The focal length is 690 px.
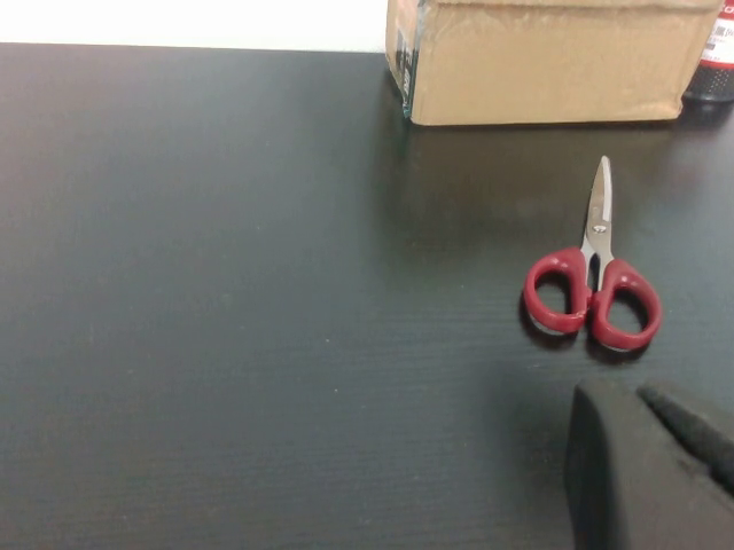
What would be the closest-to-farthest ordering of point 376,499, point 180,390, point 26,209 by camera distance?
point 376,499, point 180,390, point 26,209

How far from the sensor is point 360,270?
13.84 inches

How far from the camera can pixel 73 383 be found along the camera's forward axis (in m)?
0.282

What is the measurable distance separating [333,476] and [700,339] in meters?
0.192

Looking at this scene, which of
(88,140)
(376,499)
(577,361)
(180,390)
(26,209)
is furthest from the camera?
(88,140)

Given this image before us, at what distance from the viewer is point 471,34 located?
430 mm

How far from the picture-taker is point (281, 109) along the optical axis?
47.6 centimetres

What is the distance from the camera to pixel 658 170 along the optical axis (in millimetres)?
455

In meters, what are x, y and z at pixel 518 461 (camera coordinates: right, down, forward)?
(0.061, 0.067, 0.273)

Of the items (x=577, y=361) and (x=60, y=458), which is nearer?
(x=60, y=458)

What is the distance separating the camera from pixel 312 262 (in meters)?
0.353

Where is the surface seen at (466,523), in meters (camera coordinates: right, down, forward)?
(0.037, 0.084, 0.251)

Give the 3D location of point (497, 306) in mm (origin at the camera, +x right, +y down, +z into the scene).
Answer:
(65, 8, 339)

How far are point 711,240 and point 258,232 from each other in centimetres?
25.5

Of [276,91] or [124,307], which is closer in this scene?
[124,307]

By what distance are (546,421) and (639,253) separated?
0.461 feet

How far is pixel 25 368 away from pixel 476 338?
19.3cm

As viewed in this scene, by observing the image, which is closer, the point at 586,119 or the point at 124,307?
the point at 124,307

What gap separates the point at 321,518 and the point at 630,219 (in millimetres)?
264

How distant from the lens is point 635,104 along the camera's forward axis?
1.604ft

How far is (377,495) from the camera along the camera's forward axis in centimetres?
25.6

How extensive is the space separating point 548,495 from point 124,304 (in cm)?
20.0

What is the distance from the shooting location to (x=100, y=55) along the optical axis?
0.515 m
